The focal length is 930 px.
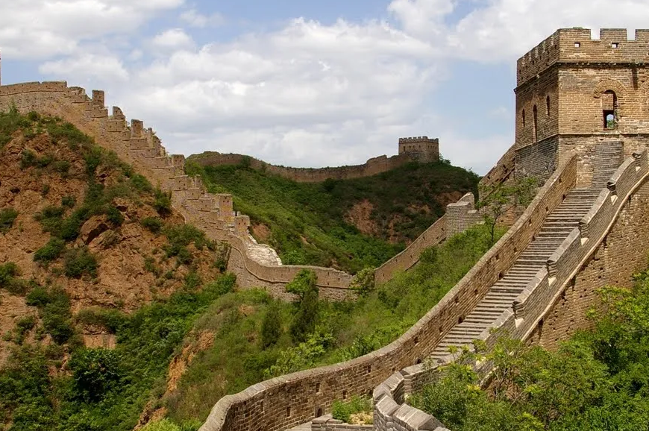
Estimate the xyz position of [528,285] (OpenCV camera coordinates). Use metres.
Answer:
(4.23, 1.45, 19.28)

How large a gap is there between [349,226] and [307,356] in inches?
1340

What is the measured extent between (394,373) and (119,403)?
58.0ft

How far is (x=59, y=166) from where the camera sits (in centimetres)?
3748

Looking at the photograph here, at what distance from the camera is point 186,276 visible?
114 ft

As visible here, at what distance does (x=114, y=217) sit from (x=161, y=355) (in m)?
6.64

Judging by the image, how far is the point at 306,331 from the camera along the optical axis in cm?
2551

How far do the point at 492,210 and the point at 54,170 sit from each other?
19945mm

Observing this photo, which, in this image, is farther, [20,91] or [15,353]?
[20,91]

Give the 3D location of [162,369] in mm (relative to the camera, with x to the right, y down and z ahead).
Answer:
(-5484, 5229, 31379)

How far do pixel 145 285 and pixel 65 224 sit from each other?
4382mm

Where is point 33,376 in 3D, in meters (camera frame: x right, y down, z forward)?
(-10.03, 5.54, 31.77)

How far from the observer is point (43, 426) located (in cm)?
3037

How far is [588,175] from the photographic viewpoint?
22675mm

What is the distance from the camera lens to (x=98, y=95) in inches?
1525

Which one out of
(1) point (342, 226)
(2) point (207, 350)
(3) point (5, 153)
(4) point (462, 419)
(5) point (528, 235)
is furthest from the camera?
(1) point (342, 226)

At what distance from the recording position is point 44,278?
115ft

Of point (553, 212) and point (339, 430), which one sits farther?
point (553, 212)

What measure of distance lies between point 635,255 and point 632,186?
1.58m

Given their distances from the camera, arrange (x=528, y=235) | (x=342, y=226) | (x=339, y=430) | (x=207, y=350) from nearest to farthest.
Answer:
(x=339, y=430)
(x=528, y=235)
(x=207, y=350)
(x=342, y=226)

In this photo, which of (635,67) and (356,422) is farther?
(635,67)

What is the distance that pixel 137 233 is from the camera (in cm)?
3588

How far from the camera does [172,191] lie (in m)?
36.9
